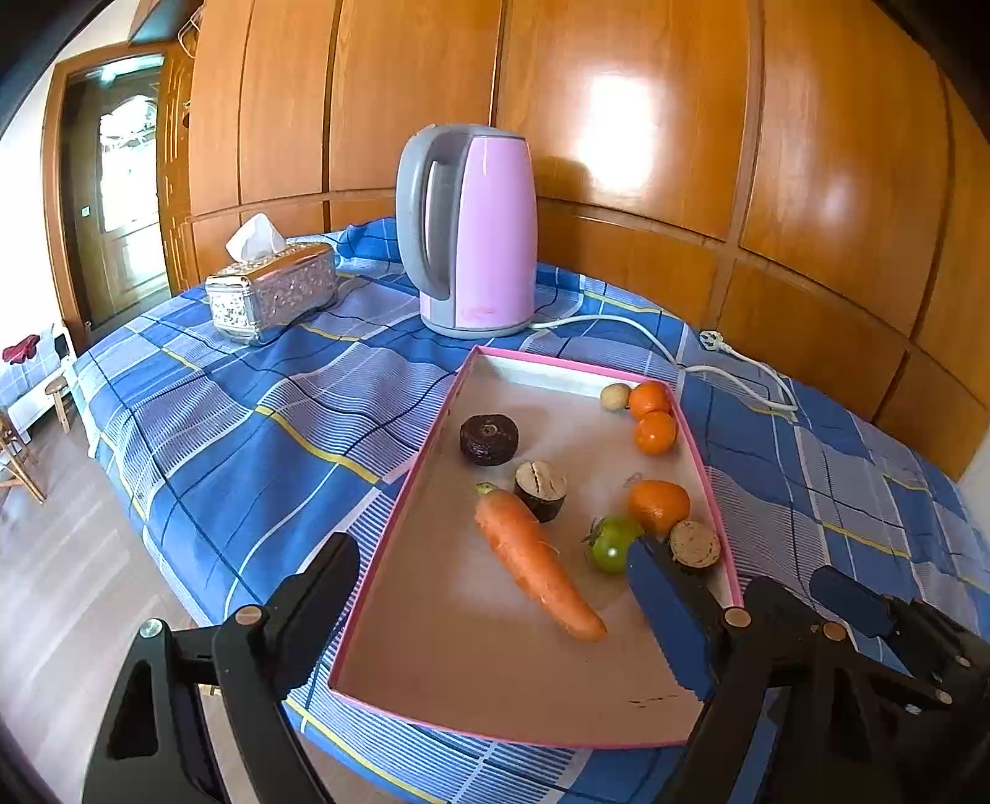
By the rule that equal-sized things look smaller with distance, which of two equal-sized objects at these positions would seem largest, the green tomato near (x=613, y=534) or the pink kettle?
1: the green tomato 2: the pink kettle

1: the green tomato

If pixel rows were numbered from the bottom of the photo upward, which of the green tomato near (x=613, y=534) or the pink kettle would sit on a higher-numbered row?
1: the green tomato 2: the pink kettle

2: the pink kettle

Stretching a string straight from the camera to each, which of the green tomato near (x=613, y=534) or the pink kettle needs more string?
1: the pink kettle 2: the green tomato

1: the pink kettle

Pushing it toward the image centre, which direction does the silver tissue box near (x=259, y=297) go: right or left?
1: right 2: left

1: right

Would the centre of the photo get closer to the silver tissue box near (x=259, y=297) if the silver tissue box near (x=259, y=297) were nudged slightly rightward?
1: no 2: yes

2: yes

